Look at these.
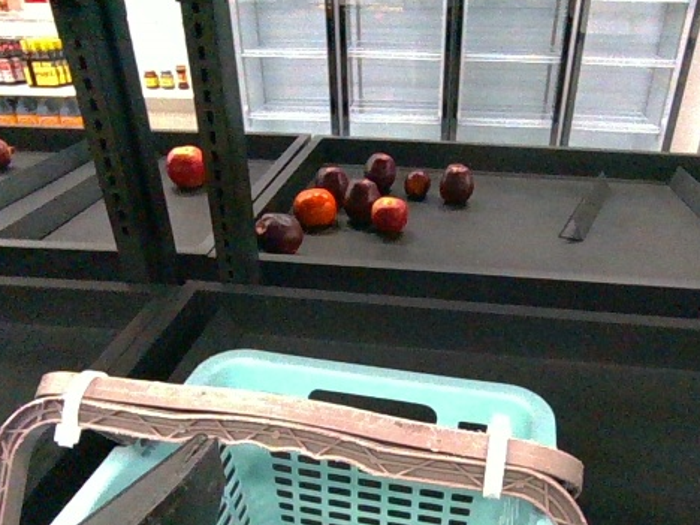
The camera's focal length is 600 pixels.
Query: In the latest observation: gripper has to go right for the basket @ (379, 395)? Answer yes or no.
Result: No
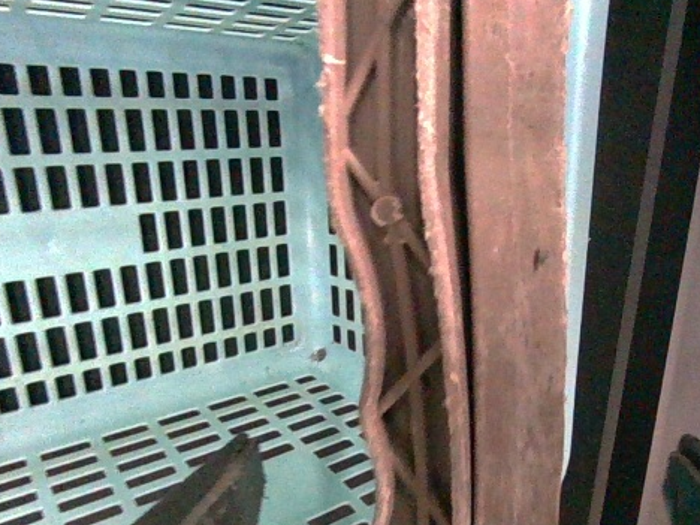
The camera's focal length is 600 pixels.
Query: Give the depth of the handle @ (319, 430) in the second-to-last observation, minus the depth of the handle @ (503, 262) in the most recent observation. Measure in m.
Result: 0.180m
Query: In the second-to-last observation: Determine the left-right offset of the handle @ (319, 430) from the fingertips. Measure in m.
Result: 0.047m to the left
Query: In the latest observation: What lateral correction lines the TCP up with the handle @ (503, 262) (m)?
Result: 0.004m to the right
